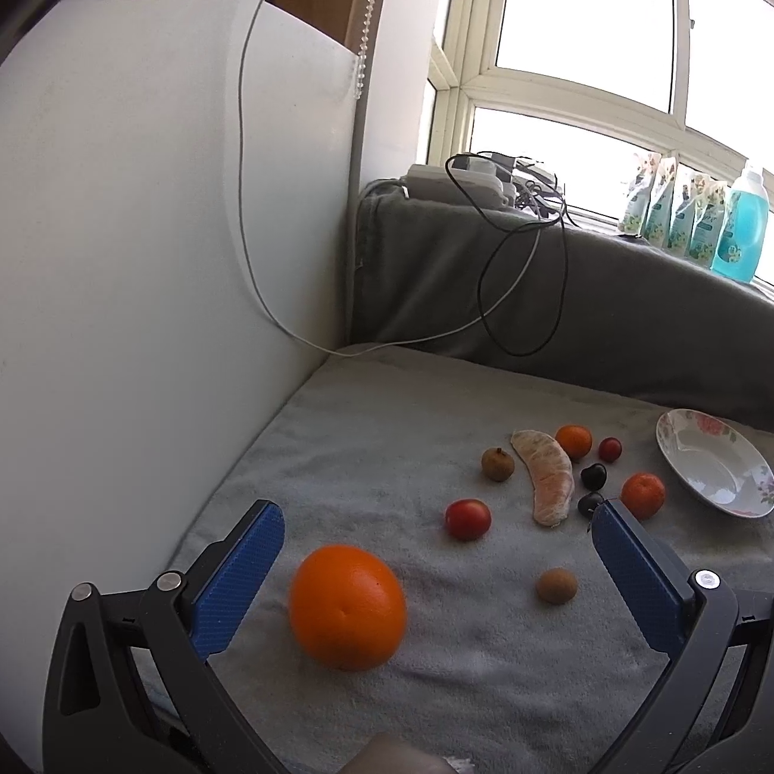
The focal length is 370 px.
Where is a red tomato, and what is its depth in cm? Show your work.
Location: (467, 518)
Edge pixels: (443, 520), (491, 520)
Size in the image = 491 − 443 = 48 px
Real size ≈ 3.5 cm
Depth = focal length × real size / size in the image = 370 × 3.5 / 48 = 27.0 cm
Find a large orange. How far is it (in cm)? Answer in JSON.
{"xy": [346, 608], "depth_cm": 15.1}
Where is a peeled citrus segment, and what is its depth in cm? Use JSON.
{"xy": [545, 478], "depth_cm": 31.0}
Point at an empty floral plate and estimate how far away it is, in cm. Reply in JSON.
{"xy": [744, 471], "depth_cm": 32.4}
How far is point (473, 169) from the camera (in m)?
0.42
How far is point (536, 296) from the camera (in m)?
0.43
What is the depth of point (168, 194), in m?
0.15
